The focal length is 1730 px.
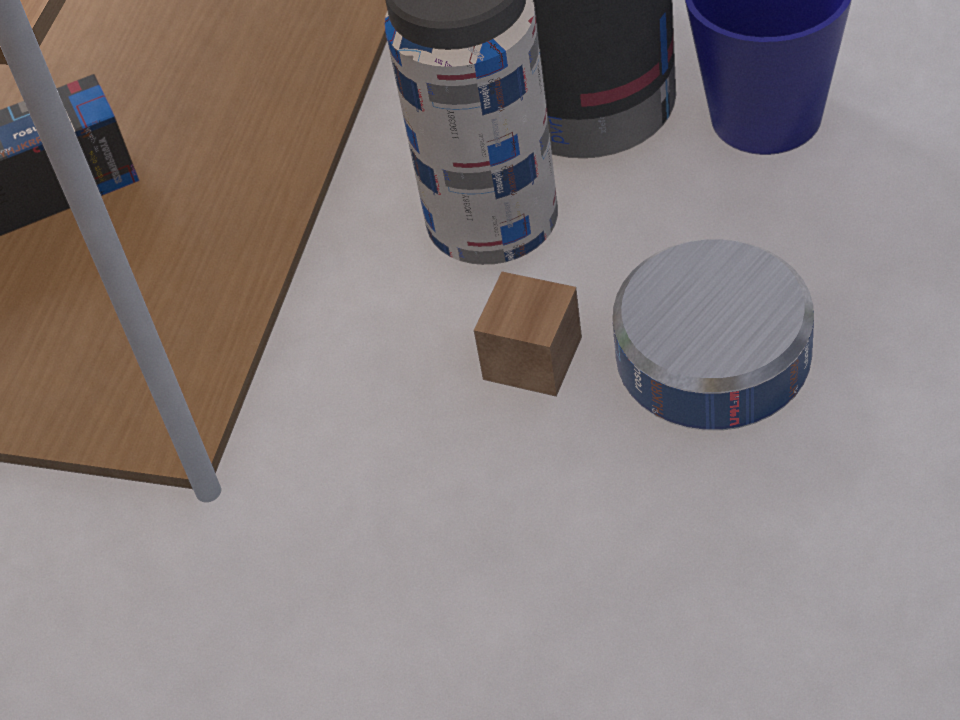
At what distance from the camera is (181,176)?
86.1 centimetres

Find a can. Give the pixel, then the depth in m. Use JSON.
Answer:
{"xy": [713, 334], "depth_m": 0.724}

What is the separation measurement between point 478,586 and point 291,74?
325mm

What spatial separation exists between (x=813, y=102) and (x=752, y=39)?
0.061 meters

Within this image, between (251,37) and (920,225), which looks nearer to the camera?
(920,225)

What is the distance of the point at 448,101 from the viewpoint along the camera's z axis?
0.724 metres

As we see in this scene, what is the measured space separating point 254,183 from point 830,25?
0.938 feet

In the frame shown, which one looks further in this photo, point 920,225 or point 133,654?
point 920,225

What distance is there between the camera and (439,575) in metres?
0.708

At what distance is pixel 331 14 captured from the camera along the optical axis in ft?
3.037

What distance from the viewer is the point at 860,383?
743 millimetres

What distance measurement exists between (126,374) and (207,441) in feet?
0.192

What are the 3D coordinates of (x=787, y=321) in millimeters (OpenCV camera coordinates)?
(128, -16, 724)

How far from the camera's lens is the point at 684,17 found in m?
0.903

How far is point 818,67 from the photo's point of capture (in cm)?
78.9

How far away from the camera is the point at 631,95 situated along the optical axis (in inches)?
32.03

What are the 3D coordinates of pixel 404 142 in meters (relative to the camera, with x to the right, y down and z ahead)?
(-0.038, -0.109, 0.869)

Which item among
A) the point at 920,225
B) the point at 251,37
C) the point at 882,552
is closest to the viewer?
the point at 882,552
